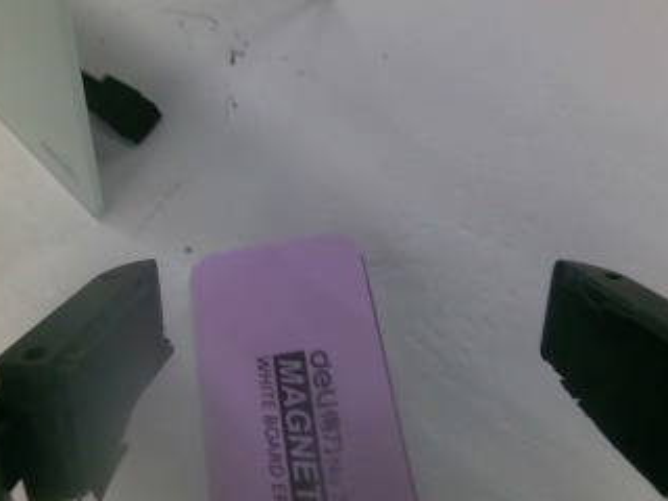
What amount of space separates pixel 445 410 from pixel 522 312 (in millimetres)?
43

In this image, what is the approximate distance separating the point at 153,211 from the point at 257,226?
40 mm

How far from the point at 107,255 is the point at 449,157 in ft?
0.434

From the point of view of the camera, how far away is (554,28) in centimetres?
19.9

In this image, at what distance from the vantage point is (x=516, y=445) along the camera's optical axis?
0.466 feet

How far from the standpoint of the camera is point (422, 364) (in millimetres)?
149

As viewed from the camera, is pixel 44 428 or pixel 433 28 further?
pixel 433 28

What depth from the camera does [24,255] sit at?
0.517 ft

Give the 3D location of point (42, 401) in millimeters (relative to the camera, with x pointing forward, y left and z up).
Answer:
(59, 40, -21)

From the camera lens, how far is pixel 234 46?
0.193 m

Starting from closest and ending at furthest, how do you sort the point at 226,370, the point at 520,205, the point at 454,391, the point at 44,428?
the point at 44,428 → the point at 226,370 → the point at 454,391 → the point at 520,205

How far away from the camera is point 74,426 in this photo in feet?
0.203

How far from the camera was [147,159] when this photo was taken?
17.3cm

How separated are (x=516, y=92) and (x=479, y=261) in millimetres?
76

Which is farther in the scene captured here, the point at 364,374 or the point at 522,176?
the point at 522,176

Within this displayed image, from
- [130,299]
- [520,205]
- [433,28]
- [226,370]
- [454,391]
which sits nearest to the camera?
[130,299]

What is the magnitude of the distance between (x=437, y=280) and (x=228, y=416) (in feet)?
0.272

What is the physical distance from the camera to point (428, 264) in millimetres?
161

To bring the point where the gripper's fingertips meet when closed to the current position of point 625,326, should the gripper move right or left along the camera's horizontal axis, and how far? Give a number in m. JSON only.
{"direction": "right", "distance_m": 0.045}

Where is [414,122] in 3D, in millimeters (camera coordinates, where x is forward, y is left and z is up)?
(182, -32, 51)

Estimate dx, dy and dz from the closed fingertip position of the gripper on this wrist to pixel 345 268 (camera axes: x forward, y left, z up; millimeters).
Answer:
(17, 0, 1)

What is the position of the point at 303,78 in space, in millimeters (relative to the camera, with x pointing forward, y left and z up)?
(188, 13, 72)

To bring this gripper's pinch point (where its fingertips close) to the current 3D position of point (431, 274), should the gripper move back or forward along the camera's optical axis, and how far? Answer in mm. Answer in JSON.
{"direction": "forward", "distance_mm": 47}

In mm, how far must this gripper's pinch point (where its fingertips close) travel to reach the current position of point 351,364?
25

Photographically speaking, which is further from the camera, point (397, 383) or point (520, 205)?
point (520, 205)

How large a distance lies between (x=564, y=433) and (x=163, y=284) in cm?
13.9

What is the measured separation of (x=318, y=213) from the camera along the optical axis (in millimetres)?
167
